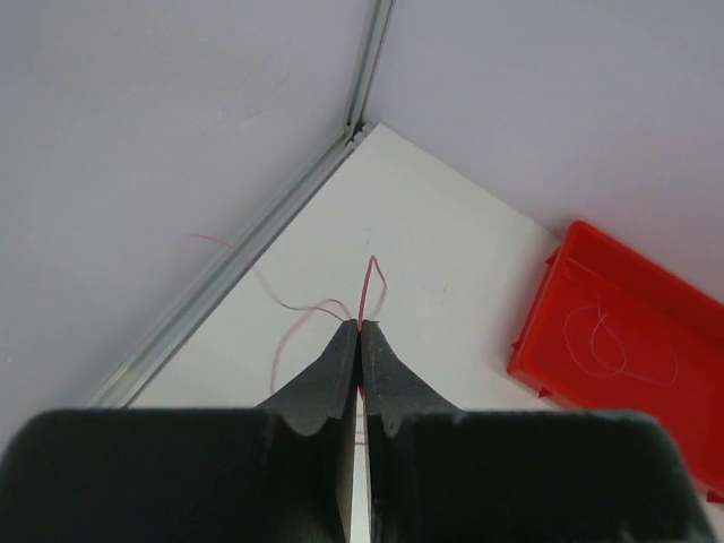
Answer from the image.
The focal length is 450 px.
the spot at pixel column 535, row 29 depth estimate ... 55.9 cm
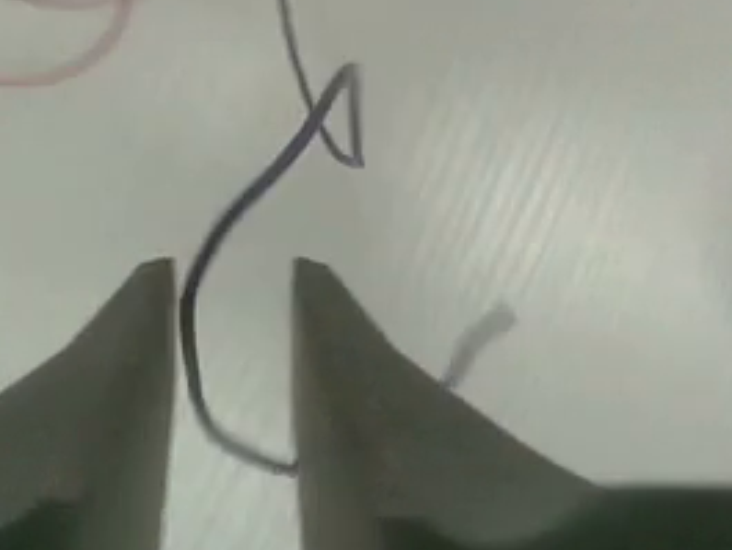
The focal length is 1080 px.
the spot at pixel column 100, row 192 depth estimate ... 30.5 cm
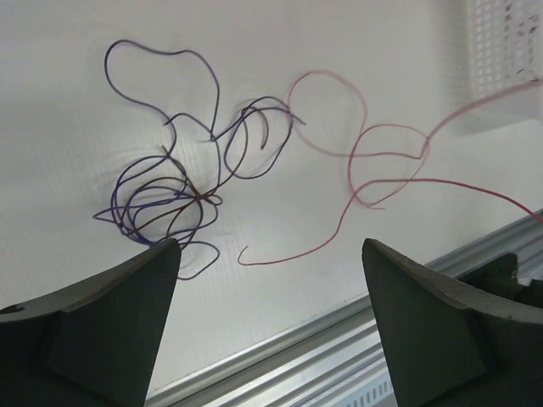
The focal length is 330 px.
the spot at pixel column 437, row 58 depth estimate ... 41.5 cm
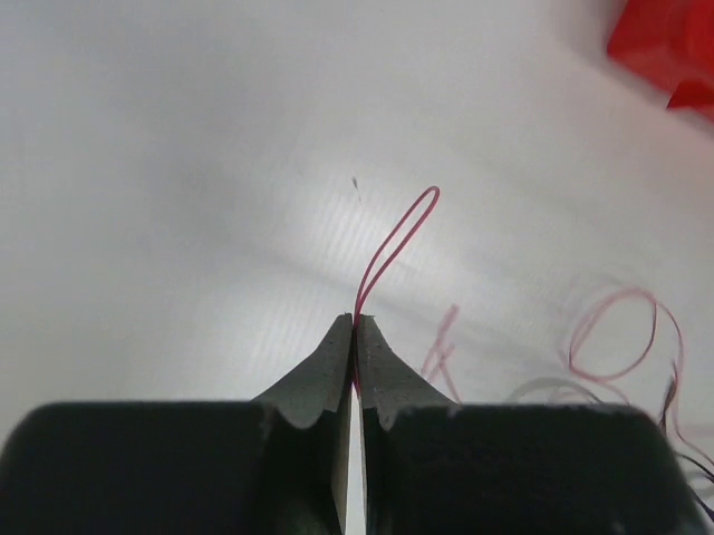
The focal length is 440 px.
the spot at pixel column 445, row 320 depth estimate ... 31.4 cm
